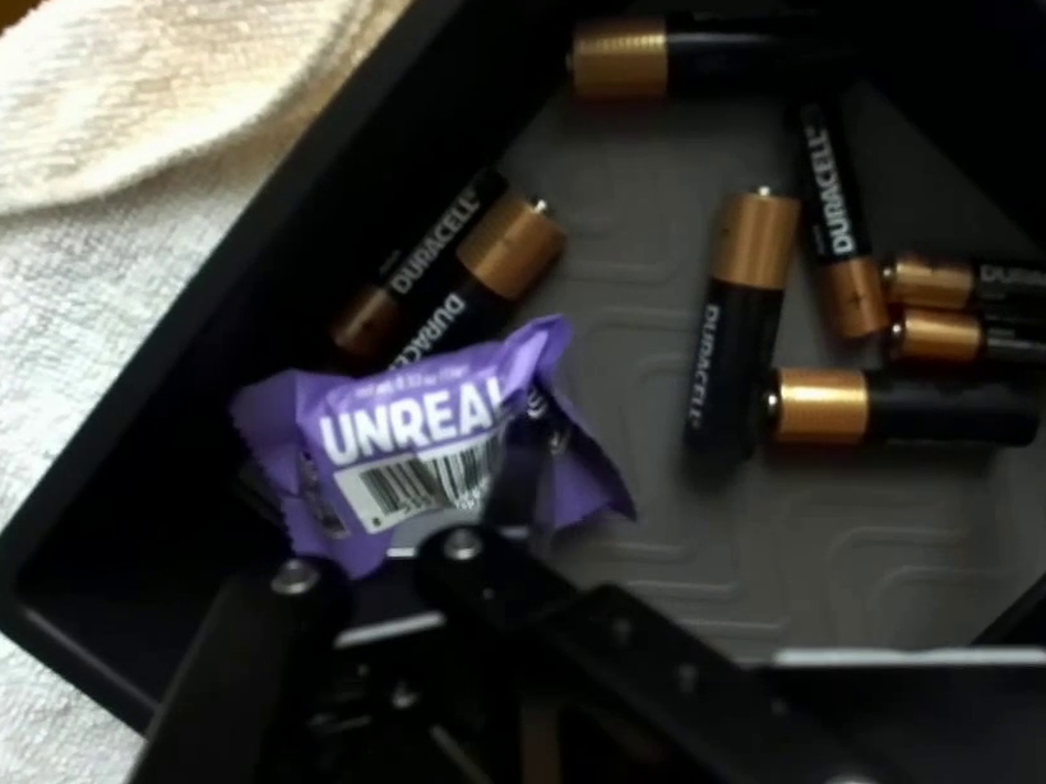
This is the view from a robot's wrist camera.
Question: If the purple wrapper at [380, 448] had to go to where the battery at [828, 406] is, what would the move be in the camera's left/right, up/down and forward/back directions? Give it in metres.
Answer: right: 0.075 m, up: 0.005 m, forward: 0.019 m

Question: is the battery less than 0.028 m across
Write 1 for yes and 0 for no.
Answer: 1

